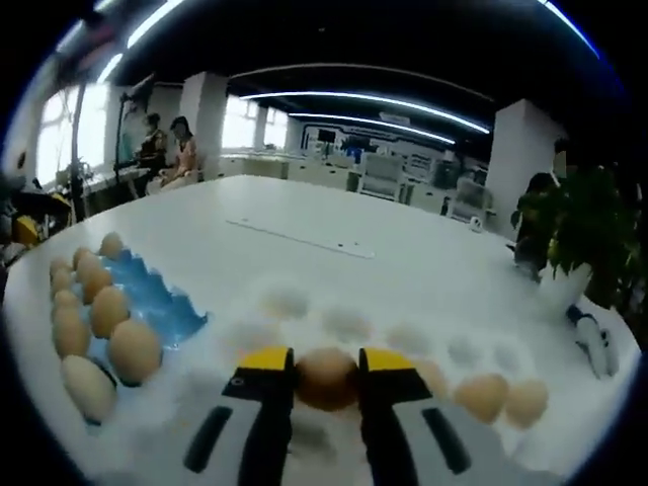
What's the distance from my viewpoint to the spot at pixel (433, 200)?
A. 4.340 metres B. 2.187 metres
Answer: B
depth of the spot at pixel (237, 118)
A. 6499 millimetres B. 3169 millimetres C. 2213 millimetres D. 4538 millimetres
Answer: D
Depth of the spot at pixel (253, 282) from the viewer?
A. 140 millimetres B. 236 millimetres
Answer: B
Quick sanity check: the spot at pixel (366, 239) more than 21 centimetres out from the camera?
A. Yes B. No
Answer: A
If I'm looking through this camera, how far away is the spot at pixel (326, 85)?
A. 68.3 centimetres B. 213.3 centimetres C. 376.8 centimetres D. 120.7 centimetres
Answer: C
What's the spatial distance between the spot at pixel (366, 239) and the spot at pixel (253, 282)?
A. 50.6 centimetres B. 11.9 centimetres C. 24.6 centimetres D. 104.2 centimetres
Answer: C
